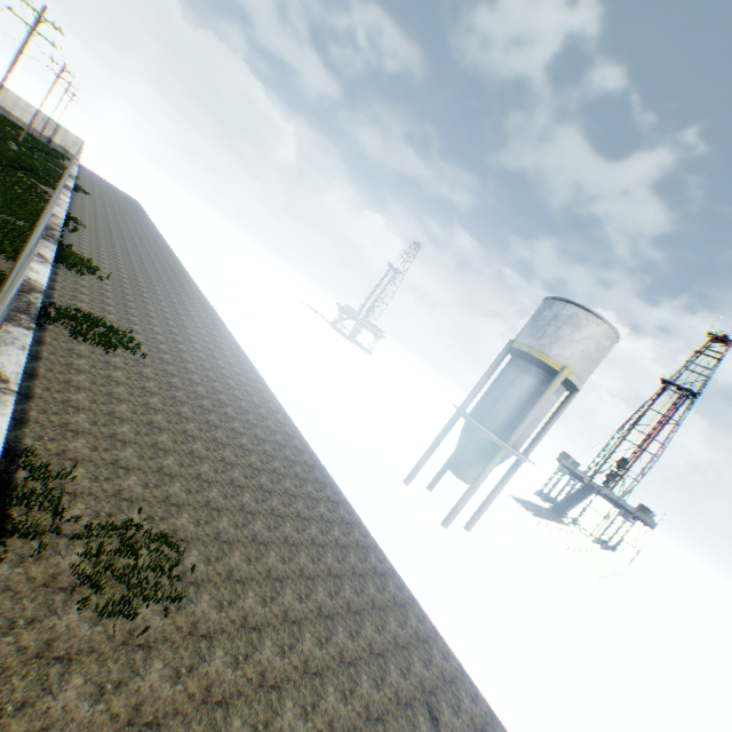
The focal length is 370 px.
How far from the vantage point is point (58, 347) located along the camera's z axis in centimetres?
1077

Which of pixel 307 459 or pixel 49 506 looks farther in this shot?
pixel 307 459

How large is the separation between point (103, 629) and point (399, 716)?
566 cm

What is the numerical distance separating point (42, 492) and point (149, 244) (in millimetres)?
36405

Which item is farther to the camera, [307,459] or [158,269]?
[158,269]

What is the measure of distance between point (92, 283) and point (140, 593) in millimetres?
16122

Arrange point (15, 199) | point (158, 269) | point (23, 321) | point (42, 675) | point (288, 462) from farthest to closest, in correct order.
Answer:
point (158, 269)
point (15, 199)
point (288, 462)
point (42, 675)
point (23, 321)

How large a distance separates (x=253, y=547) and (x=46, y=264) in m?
6.91

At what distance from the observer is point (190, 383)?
46.7 feet

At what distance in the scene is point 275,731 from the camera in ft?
18.1

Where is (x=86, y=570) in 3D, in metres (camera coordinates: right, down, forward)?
(-4.45, 3.25, 5.83)

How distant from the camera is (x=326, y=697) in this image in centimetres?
650

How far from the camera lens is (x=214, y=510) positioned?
8.87 meters

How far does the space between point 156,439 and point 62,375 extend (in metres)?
2.97

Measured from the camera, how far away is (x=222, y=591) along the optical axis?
7.04 metres

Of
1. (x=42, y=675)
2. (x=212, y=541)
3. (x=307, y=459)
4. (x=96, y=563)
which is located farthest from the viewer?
(x=307, y=459)

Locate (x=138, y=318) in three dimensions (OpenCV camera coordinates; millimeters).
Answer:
(-10448, -2184, 16844)

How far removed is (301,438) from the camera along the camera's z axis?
54.2 feet

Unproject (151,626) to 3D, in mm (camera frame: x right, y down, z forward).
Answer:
(-3346, 4060, 5711)

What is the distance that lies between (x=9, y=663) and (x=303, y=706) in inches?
166

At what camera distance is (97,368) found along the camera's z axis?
36.3ft

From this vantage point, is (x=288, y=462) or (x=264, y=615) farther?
(x=288, y=462)

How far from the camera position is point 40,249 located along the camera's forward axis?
18.1ft
